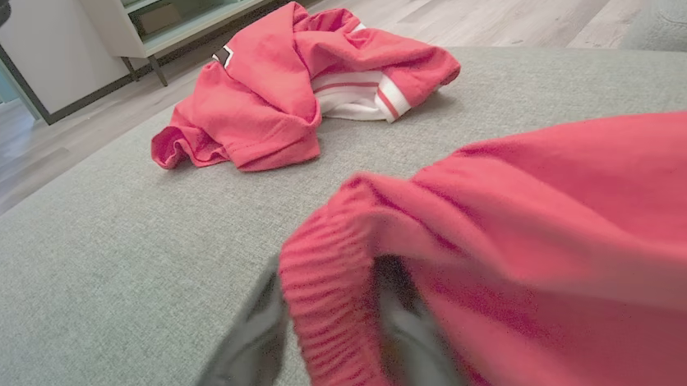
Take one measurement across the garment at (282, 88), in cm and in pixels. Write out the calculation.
Actual size ≈ 19.5 cm
Opposite edges: (152, 149), (397, 36)
Size in pixels = √((397 - 152)² + (149 - 36)²) = 270 px
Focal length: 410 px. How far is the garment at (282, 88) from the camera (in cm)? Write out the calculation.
Depth = focal length × actual size / size in pixels = 410 × 19.5 / 270 = 29.6 cm
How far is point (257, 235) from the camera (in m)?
0.222
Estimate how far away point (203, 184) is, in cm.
27.9
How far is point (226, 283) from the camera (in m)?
0.202
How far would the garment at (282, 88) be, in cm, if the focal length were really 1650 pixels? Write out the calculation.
Depth = focal length × actual size / size in pixels = 1650 × 19.5 / 270 = 119.2 cm
